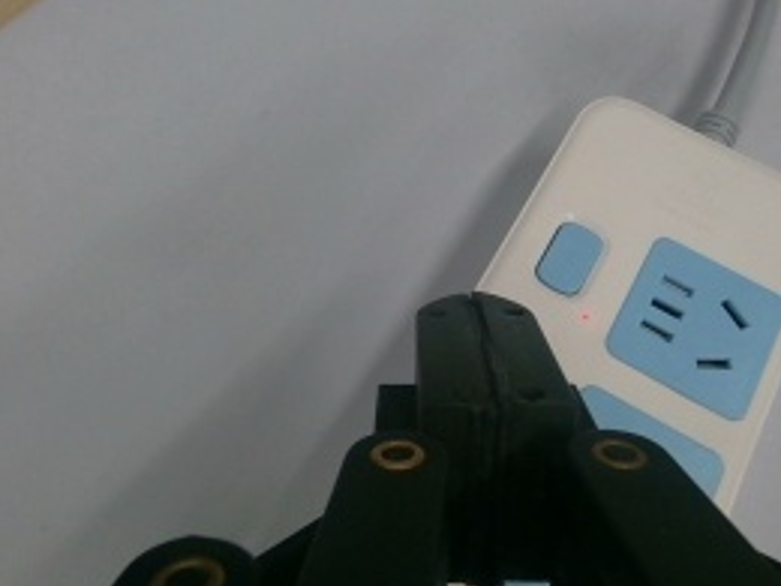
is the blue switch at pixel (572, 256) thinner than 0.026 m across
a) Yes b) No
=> a) Yes
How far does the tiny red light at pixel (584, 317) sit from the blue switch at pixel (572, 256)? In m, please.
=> 0.015 m
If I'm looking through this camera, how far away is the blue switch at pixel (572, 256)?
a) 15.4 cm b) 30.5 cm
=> a) 15.4 cm
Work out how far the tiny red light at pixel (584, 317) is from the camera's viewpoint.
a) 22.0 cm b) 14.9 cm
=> b) 14.9 cm
